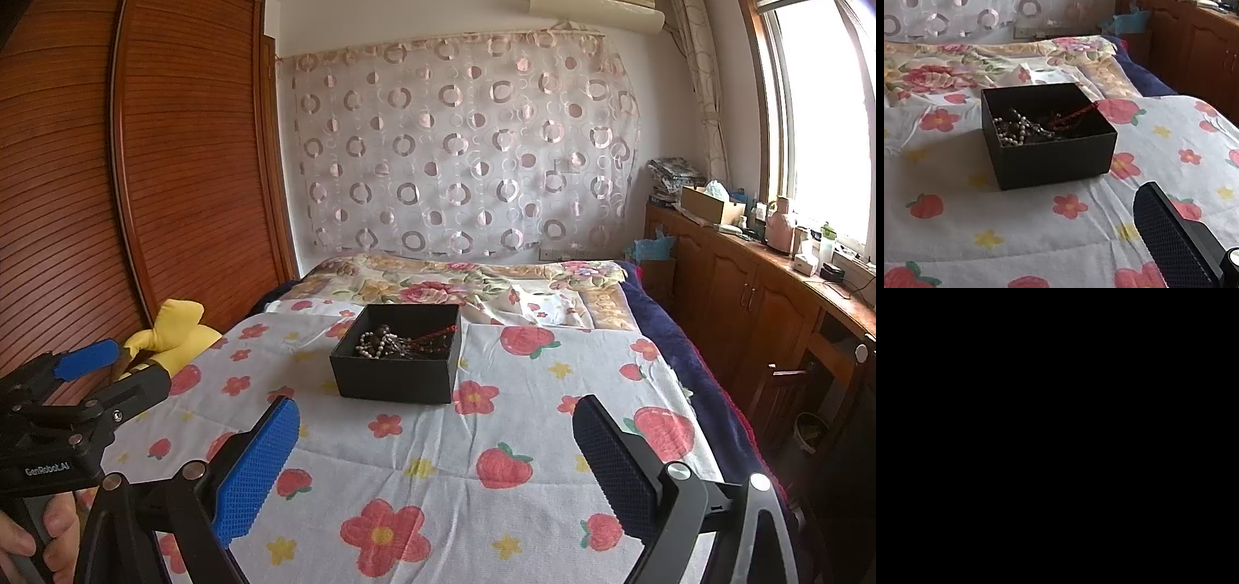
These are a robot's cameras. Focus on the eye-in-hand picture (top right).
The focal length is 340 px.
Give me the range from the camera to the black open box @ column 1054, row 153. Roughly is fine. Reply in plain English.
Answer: Its depth is about 34cm.
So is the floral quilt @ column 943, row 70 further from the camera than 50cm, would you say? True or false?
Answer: True
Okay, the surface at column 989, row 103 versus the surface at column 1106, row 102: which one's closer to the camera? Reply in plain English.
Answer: That would be the surface at column 989, row 103.
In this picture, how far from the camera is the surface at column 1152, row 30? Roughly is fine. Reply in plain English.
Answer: About 199cm.
